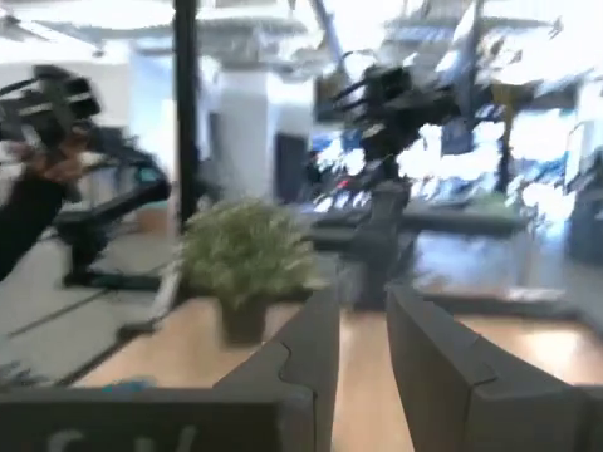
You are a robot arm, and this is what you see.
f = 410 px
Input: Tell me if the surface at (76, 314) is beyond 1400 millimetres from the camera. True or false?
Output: False.
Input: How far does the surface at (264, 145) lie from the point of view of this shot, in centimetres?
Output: 470.6 centimetres.
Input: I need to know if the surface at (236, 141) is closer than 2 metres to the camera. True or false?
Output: False.
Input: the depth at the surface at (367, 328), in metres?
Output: 0.676 metres.
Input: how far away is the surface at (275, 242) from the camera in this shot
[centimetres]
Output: 54.3 centimetres.
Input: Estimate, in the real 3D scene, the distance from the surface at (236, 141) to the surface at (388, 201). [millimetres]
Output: 4143 millimetres.
